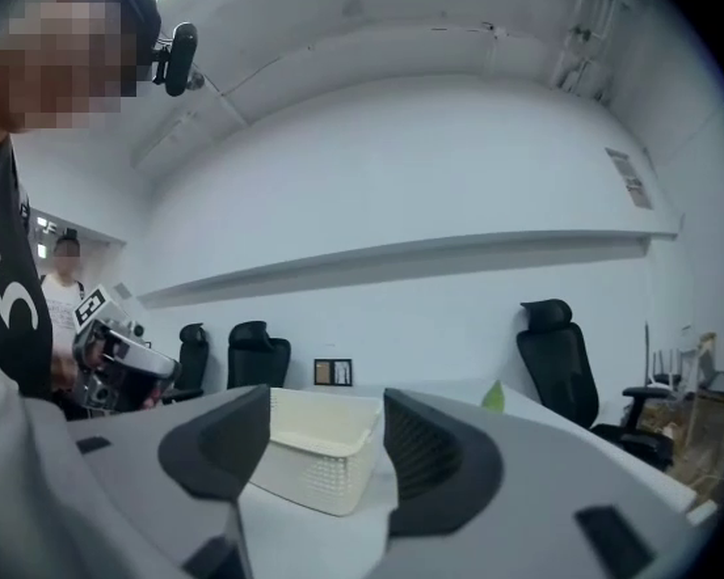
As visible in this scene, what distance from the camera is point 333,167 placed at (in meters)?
1.159

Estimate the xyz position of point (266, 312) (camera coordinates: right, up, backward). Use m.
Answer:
(-0.633, -0.154, -1.220)

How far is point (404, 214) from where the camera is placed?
1.026m

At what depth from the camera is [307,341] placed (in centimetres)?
113.7

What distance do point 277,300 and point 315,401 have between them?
35.05 inches

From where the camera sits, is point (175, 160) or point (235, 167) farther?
point (175, 160)

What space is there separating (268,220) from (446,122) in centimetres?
139.9

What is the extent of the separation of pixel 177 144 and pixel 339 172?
6.912 feet

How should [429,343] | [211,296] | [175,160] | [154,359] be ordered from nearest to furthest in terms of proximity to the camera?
[154,359] < [429,343] < [211,296] < [175,160]

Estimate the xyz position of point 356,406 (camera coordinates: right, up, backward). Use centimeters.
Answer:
(-0.8, -29.4, -45.3)

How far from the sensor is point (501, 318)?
986 mm

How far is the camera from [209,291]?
1.348 meters

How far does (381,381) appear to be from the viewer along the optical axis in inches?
40.42

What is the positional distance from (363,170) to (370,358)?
110.6 cm

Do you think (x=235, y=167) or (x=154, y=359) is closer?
(x=154, y=359)

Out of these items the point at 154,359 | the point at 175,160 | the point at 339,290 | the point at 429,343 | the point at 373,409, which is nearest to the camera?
the point at 154,359

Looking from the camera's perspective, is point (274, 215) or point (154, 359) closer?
point (154, 359)

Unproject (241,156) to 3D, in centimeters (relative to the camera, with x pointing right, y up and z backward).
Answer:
(-101.6, 119.6, -136.0)

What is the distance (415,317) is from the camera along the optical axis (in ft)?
3.494

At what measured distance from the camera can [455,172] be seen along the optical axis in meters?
1.028

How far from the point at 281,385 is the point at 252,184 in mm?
1432

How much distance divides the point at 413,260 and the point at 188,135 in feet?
8.566

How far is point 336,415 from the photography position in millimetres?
459
